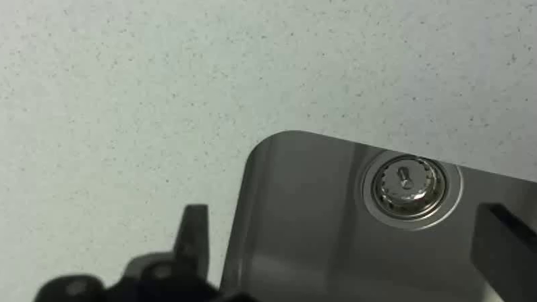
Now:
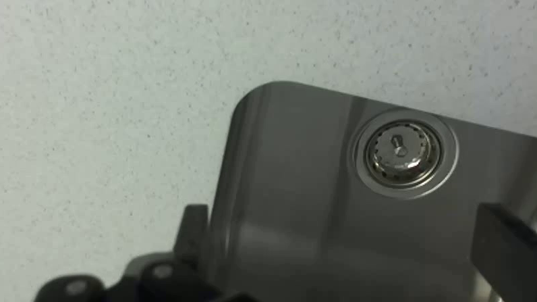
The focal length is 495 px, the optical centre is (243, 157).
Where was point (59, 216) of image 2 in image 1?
[81, 255]
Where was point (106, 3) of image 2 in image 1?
[128, 61]
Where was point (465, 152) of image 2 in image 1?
[469, 187]
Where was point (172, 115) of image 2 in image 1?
[189, 161]
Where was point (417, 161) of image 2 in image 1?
[423, 193]
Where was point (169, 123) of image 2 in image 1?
[187, 169]
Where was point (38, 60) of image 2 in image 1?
[64, 112]
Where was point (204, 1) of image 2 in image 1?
[220, 58]
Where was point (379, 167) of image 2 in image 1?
[386, 198]
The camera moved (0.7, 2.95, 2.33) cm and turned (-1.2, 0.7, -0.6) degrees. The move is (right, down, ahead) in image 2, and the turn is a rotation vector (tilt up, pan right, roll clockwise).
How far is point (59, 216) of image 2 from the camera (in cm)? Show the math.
Same point in image 1: (81, 255)
Lens distortion: small
With the camera's turn undone = (81, 255) rotated by (1.2, -0.7, 0.6) degrees = (74, 243)
Parallax in y = 243 - 216 = 27 px
Pixels from centre = 243 - 157 = 86 px
Depth = (focal length * move down - pixels from centre * move ahead) / parallax = (495 * 2.95 - 86 * 2.33) / 27 = (1460.25 - 200.38) / 27 = 1259.87 / 27 = 46.7 cm
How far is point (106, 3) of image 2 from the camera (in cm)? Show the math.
Same point in image 1: (128, 61)
Lens distortion: small
With the camera's turn undone = (128, 61) rotated by (1.2, -0.7, 0.6) degrees = (122, 49)
Parallax in y = 49 - 3 = 46 px
Pixels from centre = 49 - 157 = -108 px
Depth = (focal length * move down - pixels from centre * move ahead) / parallax = (495 * 2.95 - (-108) * 2.33) / 46 = (1460.25 - (-251.64)) / 46 = 1711.89 / 46 = 37.2 cm
